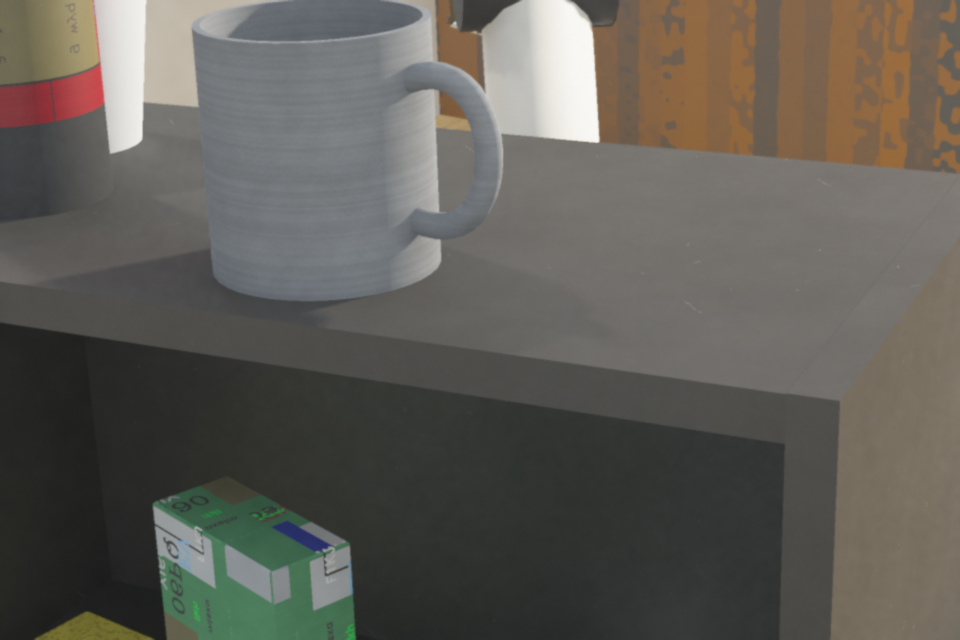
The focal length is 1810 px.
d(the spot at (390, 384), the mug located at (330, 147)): 325 mm
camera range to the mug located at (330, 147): 640 mm
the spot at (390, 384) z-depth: 950 mm
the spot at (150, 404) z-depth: 1027 mm
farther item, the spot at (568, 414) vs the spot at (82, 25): The spot at (568, 414)
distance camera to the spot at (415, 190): 664 mm
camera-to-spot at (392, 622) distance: 1003 mm
